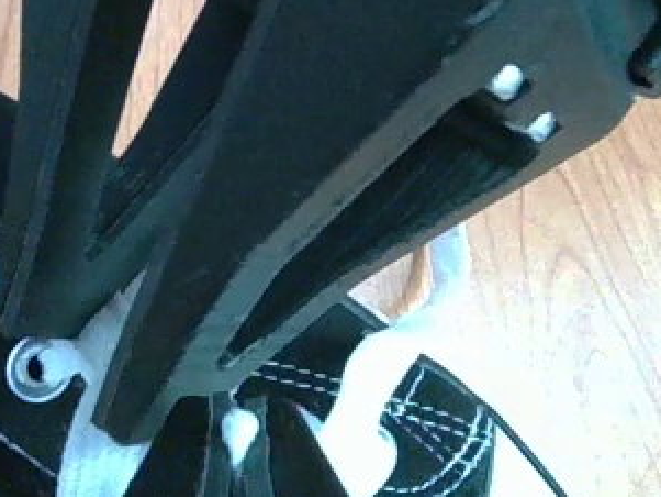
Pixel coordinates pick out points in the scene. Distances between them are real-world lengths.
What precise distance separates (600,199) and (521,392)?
0.075m

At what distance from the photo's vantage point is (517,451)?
185mm

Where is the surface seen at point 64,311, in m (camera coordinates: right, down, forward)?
(-0.037, 0.009, 0.118)

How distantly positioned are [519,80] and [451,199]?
22 millimetres

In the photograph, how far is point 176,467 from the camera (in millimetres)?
78

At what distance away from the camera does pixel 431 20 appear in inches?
2.75

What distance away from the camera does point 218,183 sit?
0.287 ft

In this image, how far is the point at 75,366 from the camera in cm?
12.5

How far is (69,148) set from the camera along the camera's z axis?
0.331ft

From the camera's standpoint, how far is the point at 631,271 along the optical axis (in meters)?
0.277

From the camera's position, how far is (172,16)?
22.3 centimetres

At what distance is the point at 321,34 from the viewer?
0.076m

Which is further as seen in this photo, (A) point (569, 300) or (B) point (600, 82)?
(A) point (569, 300)

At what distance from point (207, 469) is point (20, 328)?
47mm

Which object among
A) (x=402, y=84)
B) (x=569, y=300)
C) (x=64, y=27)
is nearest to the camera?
(x=402, y=84)

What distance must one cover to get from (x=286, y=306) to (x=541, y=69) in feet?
0.143

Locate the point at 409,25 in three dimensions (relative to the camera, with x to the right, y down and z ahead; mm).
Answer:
(7, -19, 71)

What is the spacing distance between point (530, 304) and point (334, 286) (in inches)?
5.85

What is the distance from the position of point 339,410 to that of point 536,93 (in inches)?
2.64

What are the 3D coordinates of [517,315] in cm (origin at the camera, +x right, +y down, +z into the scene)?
(5.1, 1.8, 24.8)

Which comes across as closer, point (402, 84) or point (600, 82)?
point (402, 84)

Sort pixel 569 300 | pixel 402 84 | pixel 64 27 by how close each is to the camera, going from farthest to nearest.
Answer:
1. pixel 569 300
2. pixel 64 27
3. pixel 402 84
